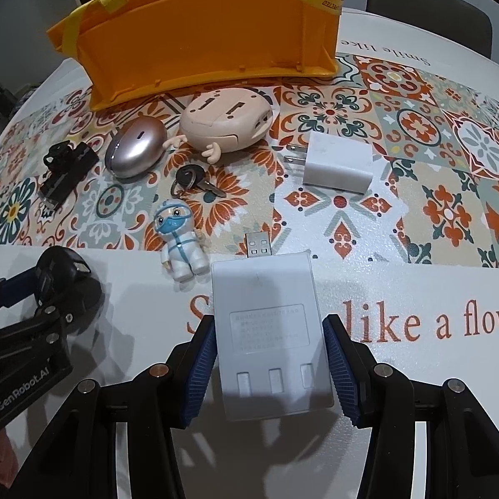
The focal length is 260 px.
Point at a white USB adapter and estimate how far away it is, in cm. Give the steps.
Location: (272, 354)
Endpoints: (216, 332), (319, 316)
Apparent size = √((319 - 216)² + (332 - 316)²) = 104 px
Physical size ≈ 4.6 cm
Depth = focal length · physical size / apparent size = 260 · 4.6 / 104 = 11.5 cm
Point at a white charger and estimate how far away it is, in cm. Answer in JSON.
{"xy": [337, 162], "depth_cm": 15.6}
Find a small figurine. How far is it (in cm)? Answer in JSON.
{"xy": [182, 254], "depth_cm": 14.5}
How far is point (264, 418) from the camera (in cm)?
9.4
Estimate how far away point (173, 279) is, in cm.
15.7
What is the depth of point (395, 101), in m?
0.213
